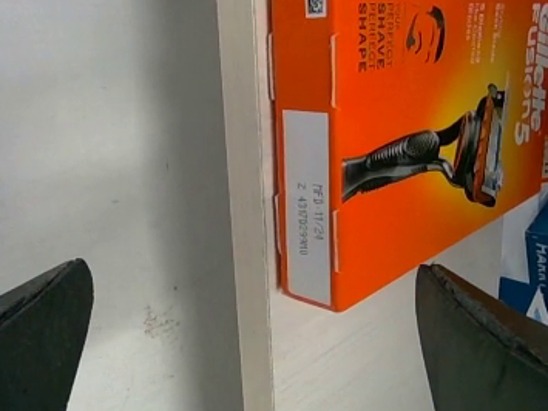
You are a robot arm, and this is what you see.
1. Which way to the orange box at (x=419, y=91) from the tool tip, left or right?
right
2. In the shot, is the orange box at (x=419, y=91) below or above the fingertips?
above
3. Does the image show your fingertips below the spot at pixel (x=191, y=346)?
no
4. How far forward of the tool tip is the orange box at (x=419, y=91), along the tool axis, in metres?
0.08 m
